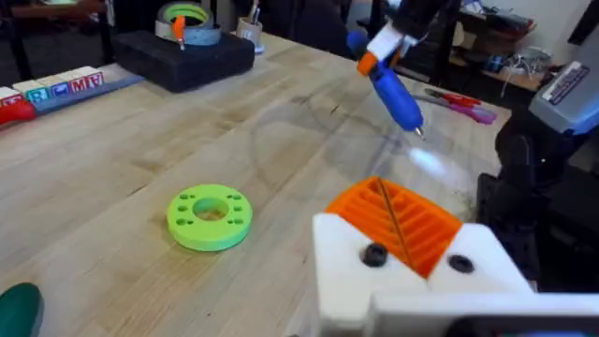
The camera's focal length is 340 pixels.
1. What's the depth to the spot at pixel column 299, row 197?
43.9 centimetres
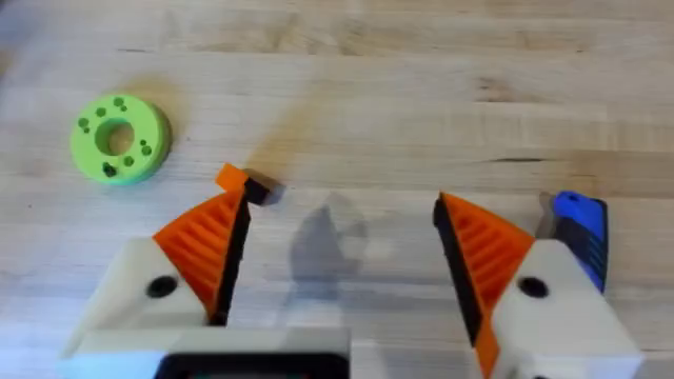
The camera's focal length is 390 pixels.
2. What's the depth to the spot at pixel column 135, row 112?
36.9 centimetres
